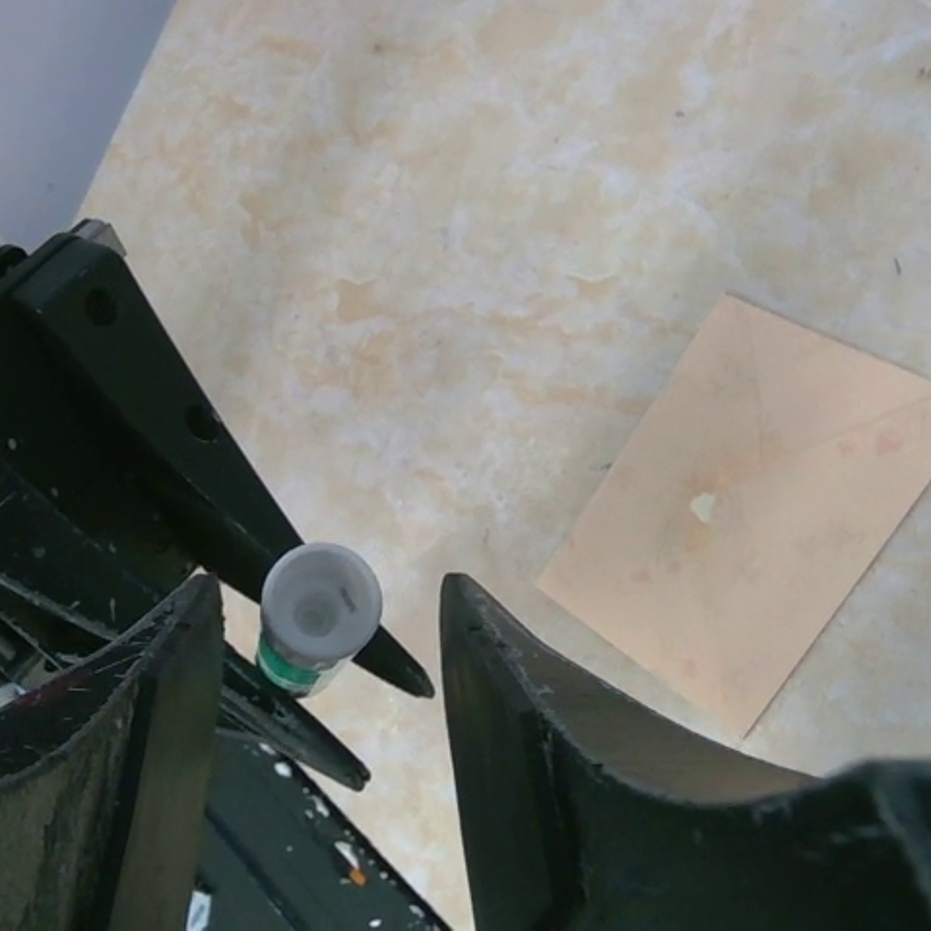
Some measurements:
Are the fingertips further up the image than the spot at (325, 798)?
yes

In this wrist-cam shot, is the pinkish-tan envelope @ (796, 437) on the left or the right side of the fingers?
right

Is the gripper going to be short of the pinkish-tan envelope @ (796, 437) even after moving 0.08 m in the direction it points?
yes

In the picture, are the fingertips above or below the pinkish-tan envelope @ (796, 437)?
below

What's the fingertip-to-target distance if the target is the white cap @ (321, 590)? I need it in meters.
0.013

